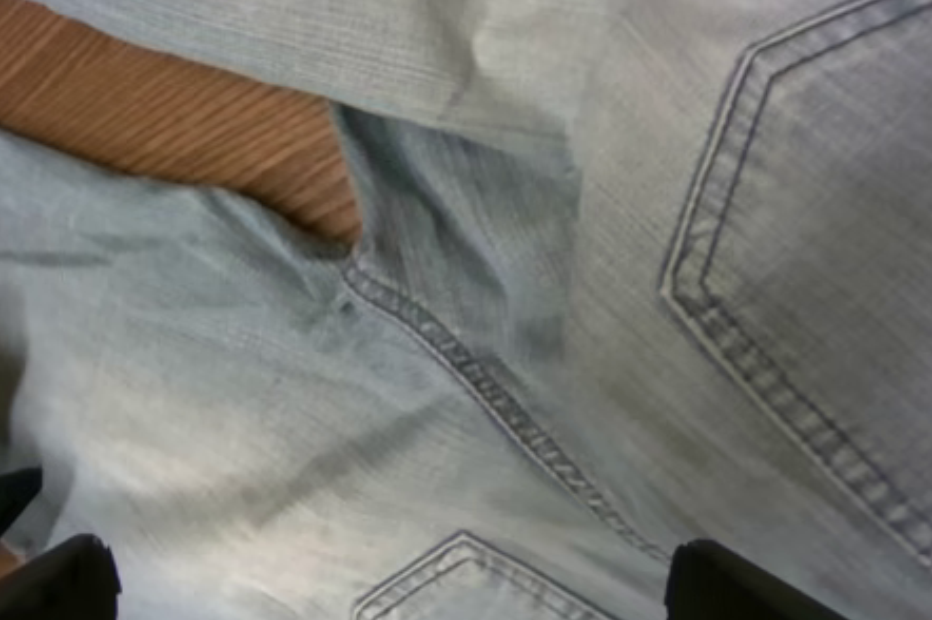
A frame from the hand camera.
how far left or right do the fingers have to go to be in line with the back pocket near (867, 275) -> Right: 13.6 cm
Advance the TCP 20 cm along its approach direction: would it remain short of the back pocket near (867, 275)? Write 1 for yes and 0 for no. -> 0
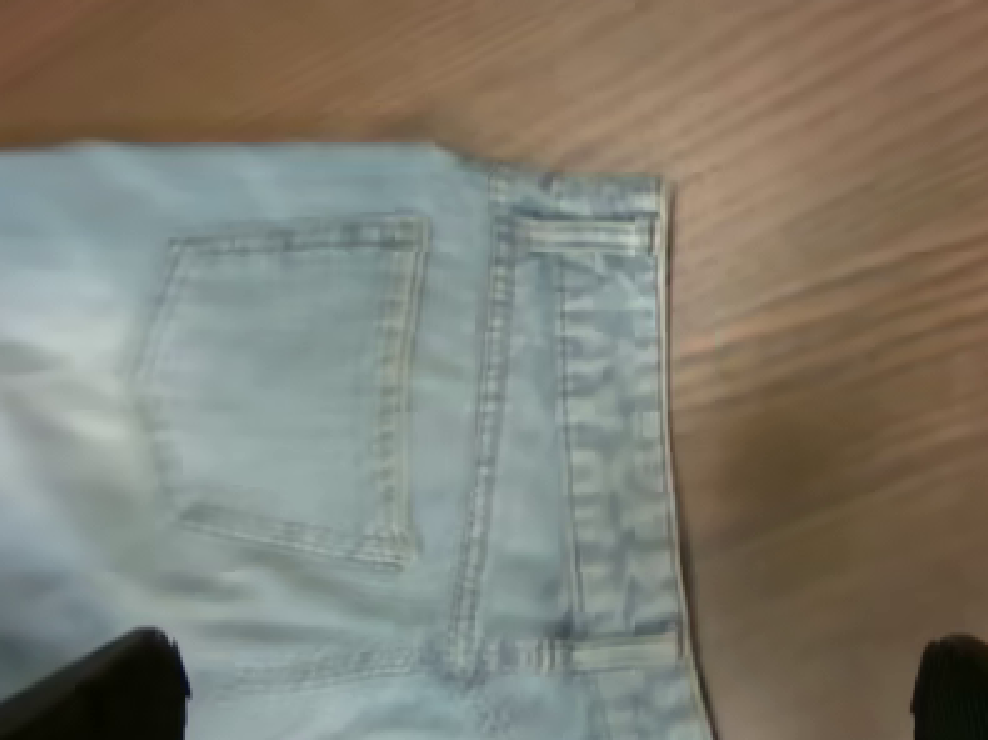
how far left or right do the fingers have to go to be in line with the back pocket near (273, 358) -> Left: 11.4 cm
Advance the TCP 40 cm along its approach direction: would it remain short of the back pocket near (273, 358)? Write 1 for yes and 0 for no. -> 0
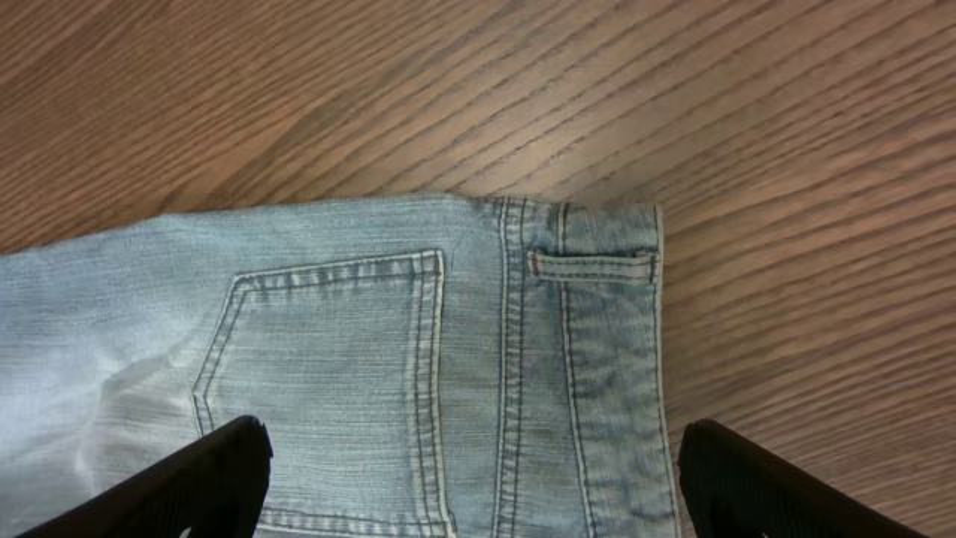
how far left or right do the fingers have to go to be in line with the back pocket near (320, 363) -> Left: 7.8 cm
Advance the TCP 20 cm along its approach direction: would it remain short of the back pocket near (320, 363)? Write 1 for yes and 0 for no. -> 0
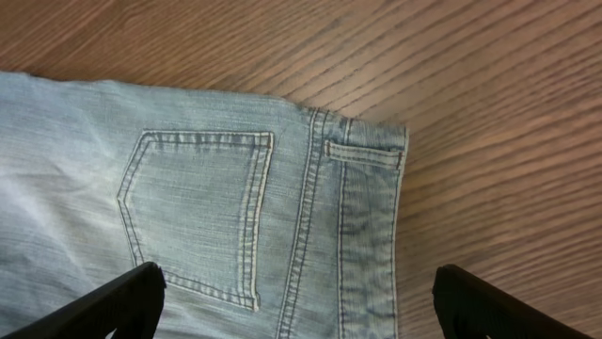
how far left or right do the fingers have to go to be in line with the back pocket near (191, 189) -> Left: 8.8 cm
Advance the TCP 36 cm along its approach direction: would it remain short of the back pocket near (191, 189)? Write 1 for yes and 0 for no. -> 0
